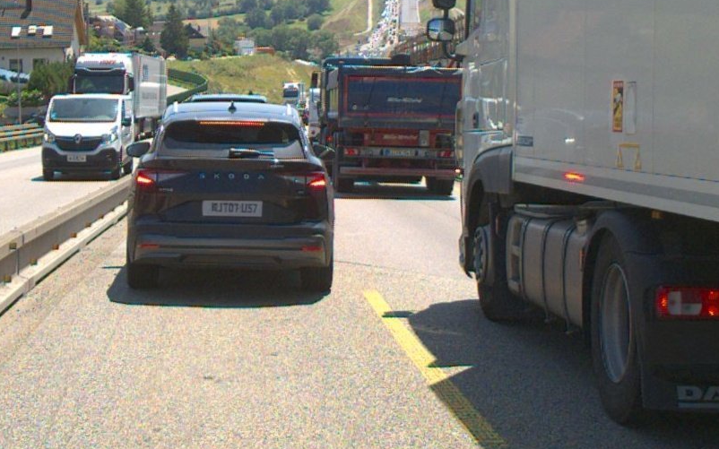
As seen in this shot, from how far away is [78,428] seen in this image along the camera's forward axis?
7.01 metres

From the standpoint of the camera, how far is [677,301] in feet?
22.3

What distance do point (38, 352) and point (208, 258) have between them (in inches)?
108

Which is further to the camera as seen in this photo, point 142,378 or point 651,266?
point 142,378

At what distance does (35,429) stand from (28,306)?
4.49 meters

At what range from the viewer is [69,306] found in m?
11.6

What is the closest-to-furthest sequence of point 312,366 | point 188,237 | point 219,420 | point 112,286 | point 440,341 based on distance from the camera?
point 219,420
point 312,366
point 440,341
point 188,237
point 112,286

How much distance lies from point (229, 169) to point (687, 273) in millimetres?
5510

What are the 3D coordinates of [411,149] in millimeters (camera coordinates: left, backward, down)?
(-1020, -28791, -1426)

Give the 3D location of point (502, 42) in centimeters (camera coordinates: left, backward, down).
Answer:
(-105, -1075, -128)

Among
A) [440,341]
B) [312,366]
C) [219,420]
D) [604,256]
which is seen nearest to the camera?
[219,420]

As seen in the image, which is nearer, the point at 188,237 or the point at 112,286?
the point at 188,237

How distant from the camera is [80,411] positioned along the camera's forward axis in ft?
24.7

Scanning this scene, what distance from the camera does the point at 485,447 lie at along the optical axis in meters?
6.83

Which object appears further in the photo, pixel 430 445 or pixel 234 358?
pixel 234 358

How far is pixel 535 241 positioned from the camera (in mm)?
10115

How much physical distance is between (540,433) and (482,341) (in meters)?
2.97

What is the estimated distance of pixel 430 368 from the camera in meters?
9.11

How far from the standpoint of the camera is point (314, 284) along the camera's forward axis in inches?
493

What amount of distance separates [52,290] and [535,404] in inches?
228

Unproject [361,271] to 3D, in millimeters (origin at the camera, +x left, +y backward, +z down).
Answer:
(-17, -14611, 438)

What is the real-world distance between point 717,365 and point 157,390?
3103 millimetres

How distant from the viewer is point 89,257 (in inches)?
606
